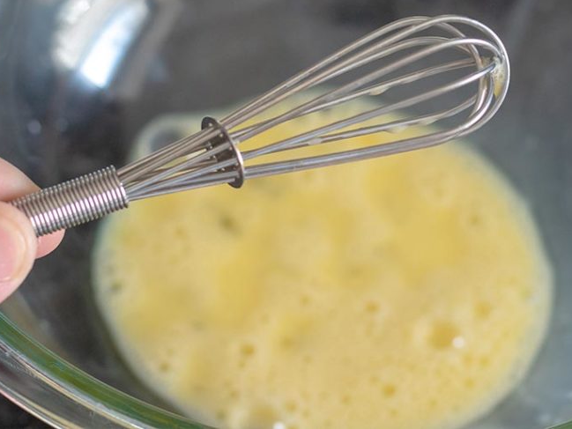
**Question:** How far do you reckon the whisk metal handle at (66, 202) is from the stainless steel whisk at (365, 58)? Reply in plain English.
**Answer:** It's about 7.4 cm.

